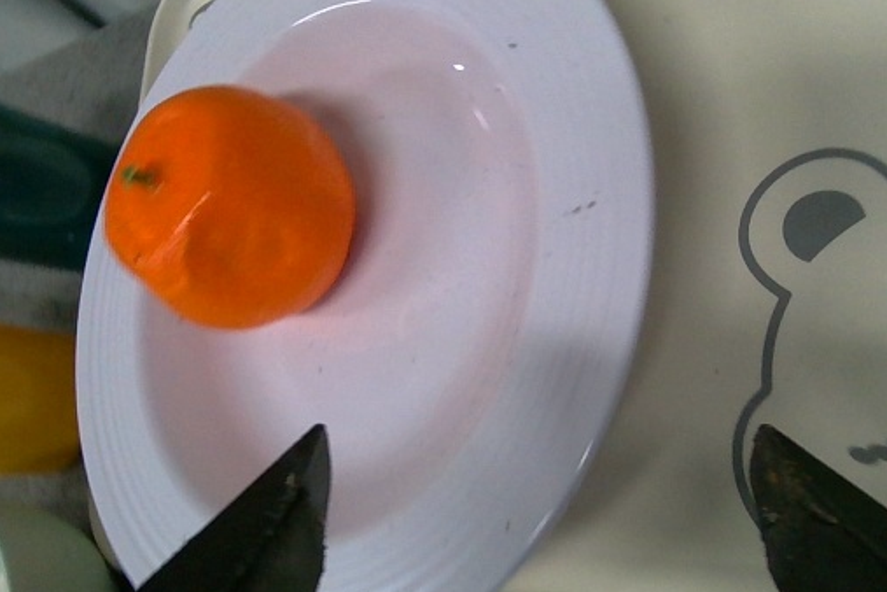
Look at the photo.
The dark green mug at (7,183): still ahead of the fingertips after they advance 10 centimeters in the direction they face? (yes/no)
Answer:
Yes
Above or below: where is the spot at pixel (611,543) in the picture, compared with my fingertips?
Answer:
Below
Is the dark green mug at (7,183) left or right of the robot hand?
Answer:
Left
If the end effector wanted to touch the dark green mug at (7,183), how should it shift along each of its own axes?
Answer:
Left 19.0 centimeters, down 3.1 centimeters, forward 17.8 centimeters
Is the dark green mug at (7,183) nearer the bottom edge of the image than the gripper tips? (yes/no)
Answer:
No
